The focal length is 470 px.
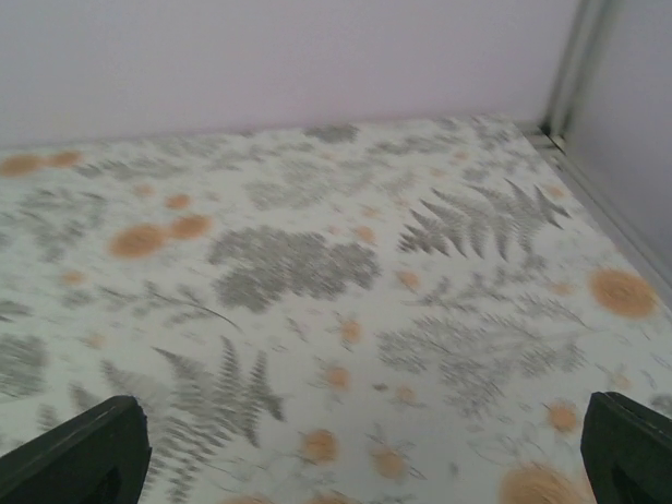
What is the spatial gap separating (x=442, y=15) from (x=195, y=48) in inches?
9.26

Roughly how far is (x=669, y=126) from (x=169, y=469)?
45.4 centimetres

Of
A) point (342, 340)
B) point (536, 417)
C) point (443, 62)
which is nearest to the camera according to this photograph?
point (536, 417)

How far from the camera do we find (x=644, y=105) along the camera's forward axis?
0.410 meters

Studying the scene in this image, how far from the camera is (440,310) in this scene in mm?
316

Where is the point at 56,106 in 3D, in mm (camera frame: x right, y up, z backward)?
(-265, 138, -456)

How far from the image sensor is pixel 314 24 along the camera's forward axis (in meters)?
0.437

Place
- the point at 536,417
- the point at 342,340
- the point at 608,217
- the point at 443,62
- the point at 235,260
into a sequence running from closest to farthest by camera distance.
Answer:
the point at 536,417 < the point at 342,340 < the point at 235,260 < the point at 608,217 < the point at 443,62

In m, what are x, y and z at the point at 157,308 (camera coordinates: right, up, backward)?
(-0.120, -0.038, -0.322)

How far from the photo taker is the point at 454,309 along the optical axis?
1.039ft

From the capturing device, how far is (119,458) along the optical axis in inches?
3.52

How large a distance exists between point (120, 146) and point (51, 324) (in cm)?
22.5

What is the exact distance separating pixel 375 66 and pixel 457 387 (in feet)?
1.106

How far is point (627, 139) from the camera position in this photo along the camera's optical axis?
0.435 meters

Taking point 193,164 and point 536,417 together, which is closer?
point 536,417

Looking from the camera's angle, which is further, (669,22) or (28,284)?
(669,22)

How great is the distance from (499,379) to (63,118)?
0.456 meters

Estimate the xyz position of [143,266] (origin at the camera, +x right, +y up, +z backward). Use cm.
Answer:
(-14.2, -1.1, -35.2)

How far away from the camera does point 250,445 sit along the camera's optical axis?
0.251 metres

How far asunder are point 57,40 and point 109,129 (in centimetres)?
8.8

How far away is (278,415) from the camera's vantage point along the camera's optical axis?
0.863 feet

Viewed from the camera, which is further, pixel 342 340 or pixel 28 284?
pixel 28 284

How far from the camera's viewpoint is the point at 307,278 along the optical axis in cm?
34.0
